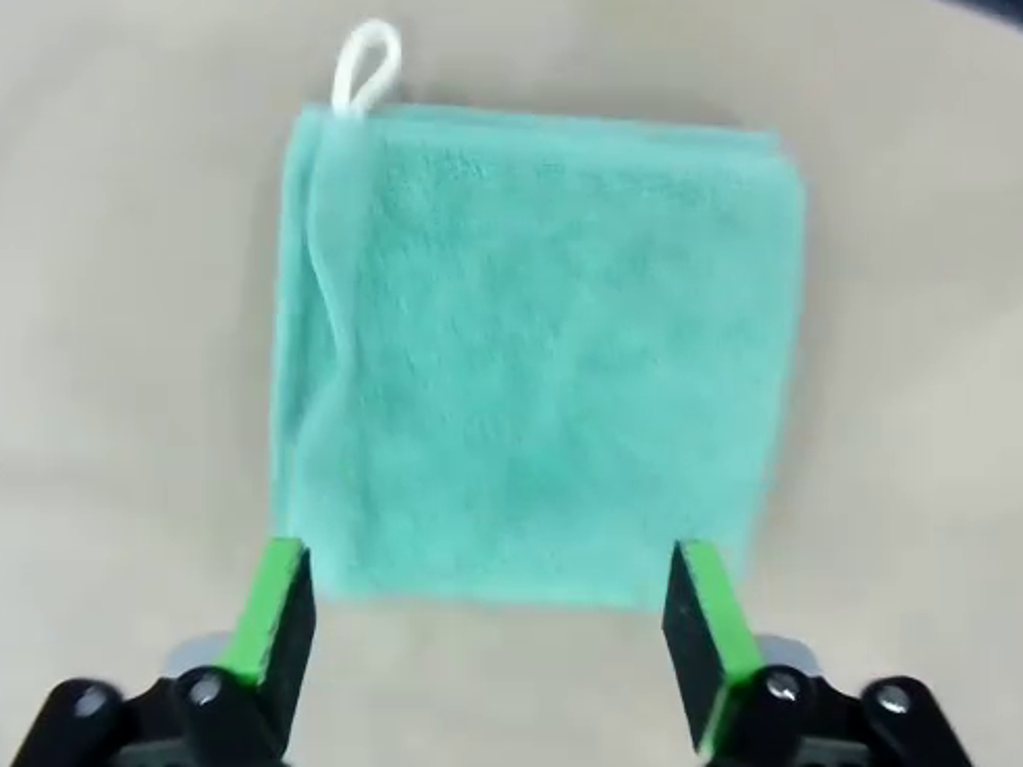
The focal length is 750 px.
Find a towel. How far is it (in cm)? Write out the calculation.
Pixel: (535, 335)
Opposite edges: (274, 346), (787, 372)
Apparent span = sqrt((787 - 274)**2 + (372 - 346)**2) = 514 px
Physical span ~ 17.7 cm
Distance = focal length * physical span / apparent span = 750 * 17.7 / 514 = 25.8 cm
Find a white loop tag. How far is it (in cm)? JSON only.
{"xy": [373, 34], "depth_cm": 24.0}
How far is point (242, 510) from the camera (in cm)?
29.3
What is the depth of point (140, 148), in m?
0.258
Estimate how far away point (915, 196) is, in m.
0.242
